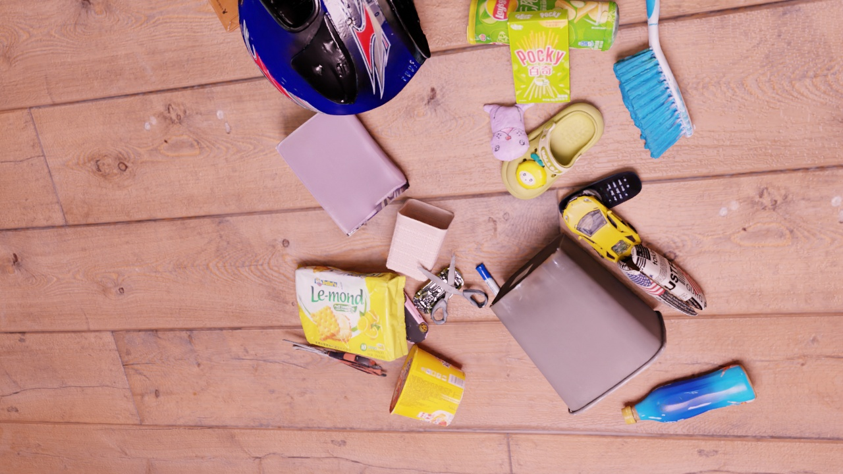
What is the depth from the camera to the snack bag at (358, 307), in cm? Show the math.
Edge pixels: (299, 315), (404, 315)
True size parallel to the image plane ≈ 19.7 cm
Size in the image = 404 − 299 = 105 px
Focal length ≈ 600 px
Depth = focal length × true size ÷ size in the image = 600 × 19.7 ÷ 105 = 112.6 cm
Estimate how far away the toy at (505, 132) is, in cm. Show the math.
Edge pixels: (507, 105), (507, 161)
True size parallel to the image plane ≈ 8.9 cm
Size in the image = 161 − 105 = 56 px
Depth = focal length × true size ÷ size in the image = 600 × 8.9 ÷ 56 = 95.4 cm
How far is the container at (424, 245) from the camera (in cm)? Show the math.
Edge pixels: (430, 204), (402, 274)
True size parallel to the image plane ≈ 13.2 cm
Size in the image = √((430 − 402)² + (274 − 204)²) = 75 px
Depth = focal length × true size ÷ size in the image = 600 × 13.2 ÷ 75 = 105.6 cm
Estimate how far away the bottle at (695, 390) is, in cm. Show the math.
Edge pixels: (622, 415), (749, 381)
True size parallel to the image plane ≈ 23.0 cm
Size in the image = √((749 − 622)² + (415 − 381)²) = 131 px
Depth = focal length × true size ÷ size in the image = 600 × 23.0 ÷ 131 = 105.3 cm
